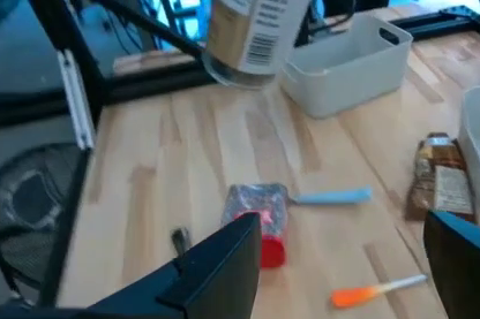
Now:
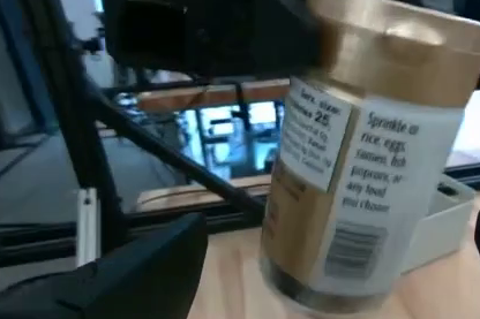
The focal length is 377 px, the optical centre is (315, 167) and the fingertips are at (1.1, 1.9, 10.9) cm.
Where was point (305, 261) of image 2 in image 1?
[235, 56]
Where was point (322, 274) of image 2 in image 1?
[245, 62]
